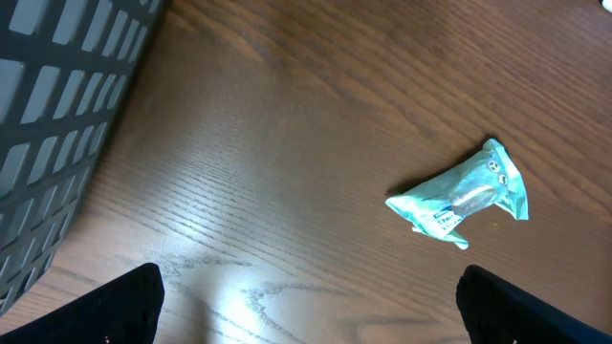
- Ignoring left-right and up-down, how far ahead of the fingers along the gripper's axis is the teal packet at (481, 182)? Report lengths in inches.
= 7.0
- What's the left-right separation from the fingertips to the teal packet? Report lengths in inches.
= right: 6.2
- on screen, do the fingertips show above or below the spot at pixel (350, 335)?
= above
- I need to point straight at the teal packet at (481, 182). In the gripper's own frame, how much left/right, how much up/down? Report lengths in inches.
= right: 6.2; down: 2.4
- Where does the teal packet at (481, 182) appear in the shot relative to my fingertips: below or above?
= above
